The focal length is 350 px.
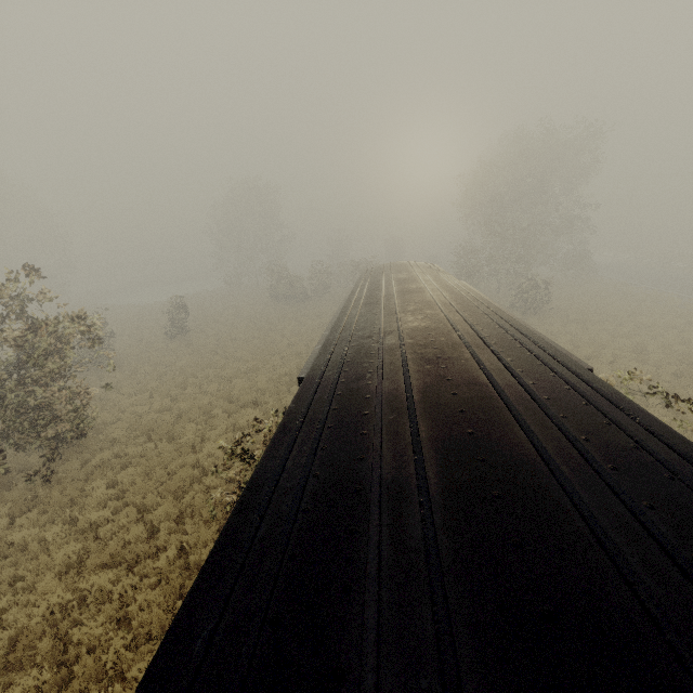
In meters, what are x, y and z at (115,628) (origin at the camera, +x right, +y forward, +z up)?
(-4.66, 6.98, -5.69)

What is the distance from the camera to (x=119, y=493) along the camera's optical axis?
1062 cm

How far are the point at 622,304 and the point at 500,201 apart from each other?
12.4m

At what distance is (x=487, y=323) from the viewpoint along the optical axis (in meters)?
5.88

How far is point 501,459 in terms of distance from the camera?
2346 millimetres

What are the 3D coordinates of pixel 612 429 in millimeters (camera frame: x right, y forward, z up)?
(2140, 2789, -667)

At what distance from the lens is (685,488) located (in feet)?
7.08

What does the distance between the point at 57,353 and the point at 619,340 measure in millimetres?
24971

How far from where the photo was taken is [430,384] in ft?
11.6

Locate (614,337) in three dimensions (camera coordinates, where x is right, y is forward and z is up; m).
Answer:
(15.60, 20.17, 0.54)

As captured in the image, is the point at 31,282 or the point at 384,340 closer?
the point at 384,340

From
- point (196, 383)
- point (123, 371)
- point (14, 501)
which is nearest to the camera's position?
point (14, 501)

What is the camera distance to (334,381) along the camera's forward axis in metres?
4.10

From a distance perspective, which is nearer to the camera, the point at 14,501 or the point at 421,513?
the point at 421,513

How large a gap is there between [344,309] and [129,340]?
86.3 feet

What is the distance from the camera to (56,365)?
32.0 ft

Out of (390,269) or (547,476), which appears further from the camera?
(390,269)

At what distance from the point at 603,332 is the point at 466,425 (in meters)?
22.7

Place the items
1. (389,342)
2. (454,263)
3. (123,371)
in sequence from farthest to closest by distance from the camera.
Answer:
1. (454,263)
2. (123,371)
3. (389,342)

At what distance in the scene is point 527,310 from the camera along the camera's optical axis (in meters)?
26.3

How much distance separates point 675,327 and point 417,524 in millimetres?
27319

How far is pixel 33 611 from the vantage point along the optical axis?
22.7ft
